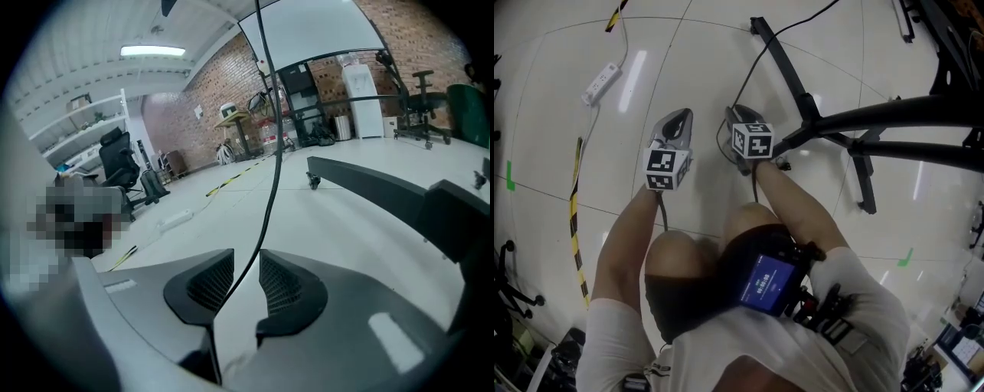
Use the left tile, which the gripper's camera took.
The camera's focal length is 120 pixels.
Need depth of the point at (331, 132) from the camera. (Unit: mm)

1009

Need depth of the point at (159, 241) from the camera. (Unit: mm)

384

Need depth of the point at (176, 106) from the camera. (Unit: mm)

2772

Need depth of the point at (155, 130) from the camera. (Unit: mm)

4260

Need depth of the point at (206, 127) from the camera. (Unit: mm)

2598

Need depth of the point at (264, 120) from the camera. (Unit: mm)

1434

